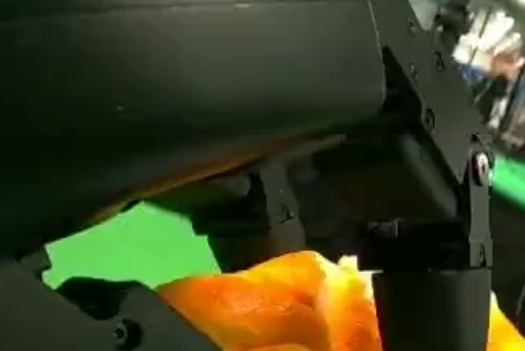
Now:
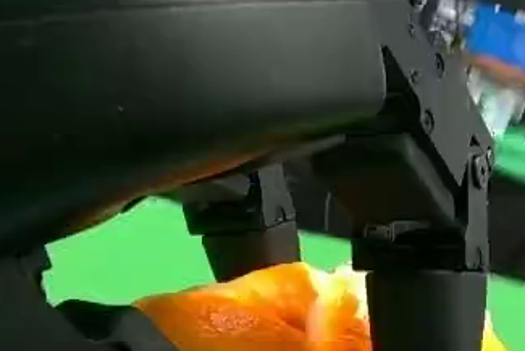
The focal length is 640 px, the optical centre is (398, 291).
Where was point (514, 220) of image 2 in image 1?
out of view
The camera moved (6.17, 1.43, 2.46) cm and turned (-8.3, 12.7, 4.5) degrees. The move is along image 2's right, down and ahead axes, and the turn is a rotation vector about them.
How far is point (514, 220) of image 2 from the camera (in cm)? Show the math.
Same point in image 1: out of view, so can't triangulate
Depth ≈ 98.9 cm
